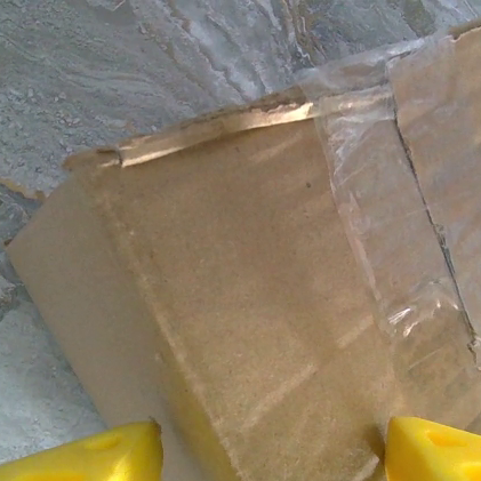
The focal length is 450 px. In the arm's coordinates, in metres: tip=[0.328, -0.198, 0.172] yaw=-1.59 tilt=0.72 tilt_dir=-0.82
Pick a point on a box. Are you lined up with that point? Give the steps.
Box: at (328, 286)
Where the gripper would land, going straight down: (271, 443)
Error right in the image ~ 0.005 m
Error up in the image ~ 0.033 m
Image right, in the arm's axes = (cos(yaw), sin(yaw)) = (cos(-1.59), sin(-1.59)) = (-0.019, -1.000)
Image up, in the arm's axes = (-sin(yaw), cos(yaw)) = (1.000, -0.019)
Move = error right * image right + error up * image up = 0.005 * (-0.019, -1.000) + 0.033 * (1.000, -0.019) = (0.033, -0.006) m
Target = tip + move = (0.328, -0.198) + (0.033, -0.006) = (0.361, -0.204) m
Distance to move = sqrt(0.033**2 + (-0.006)**2) = 0.034 m
Lined up (within 0.02 m)? 0.034 >= 0.02, so no
